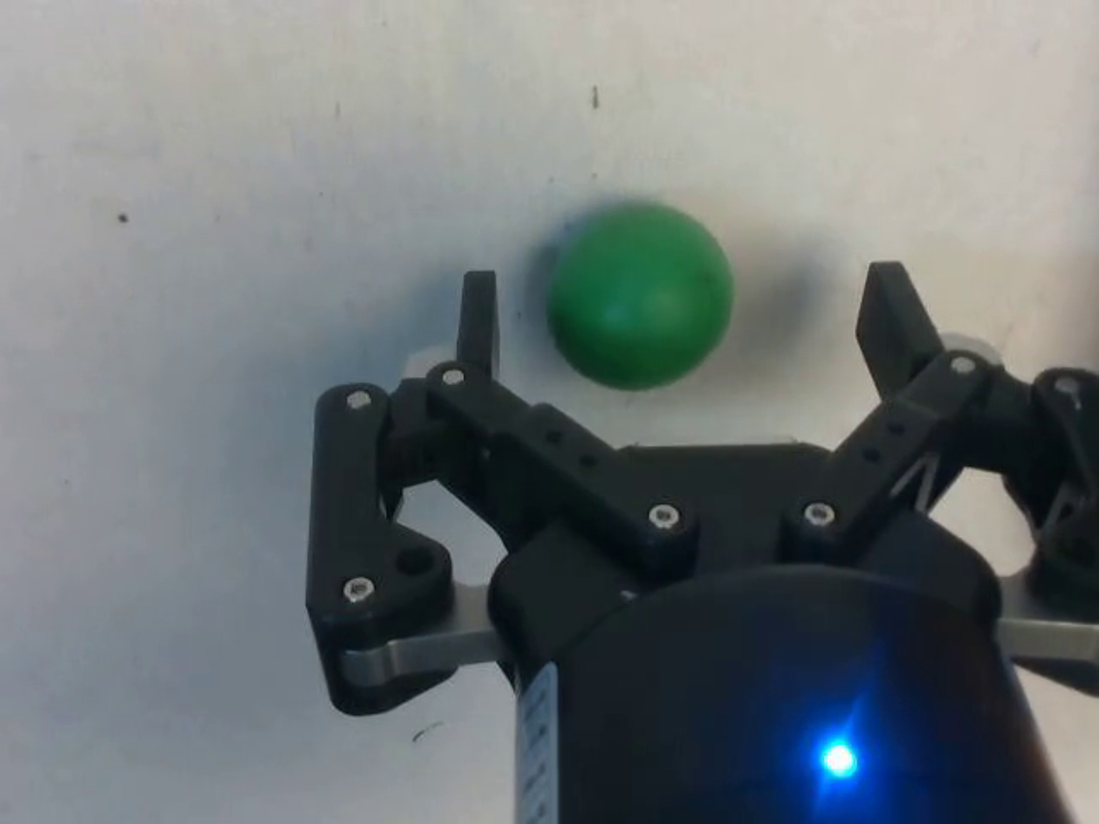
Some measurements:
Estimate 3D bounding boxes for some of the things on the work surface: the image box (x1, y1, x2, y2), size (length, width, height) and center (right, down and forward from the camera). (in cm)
- green ball: [548, 204, 733, 390]; [4.0, 3.2, 4.0]; [2.0, -3.0, 23.8] cm

